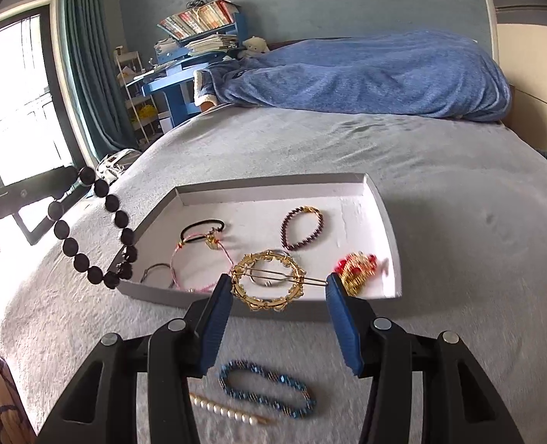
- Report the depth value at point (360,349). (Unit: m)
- Approx. 0.067m.
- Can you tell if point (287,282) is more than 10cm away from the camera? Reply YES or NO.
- YES.
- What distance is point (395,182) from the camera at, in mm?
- Approx. 337mm.
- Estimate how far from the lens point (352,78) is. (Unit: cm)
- Approx. 74.6cm.
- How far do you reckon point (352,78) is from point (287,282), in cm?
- Approx. 85.0cm.
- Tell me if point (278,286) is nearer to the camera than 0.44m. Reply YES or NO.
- YES.
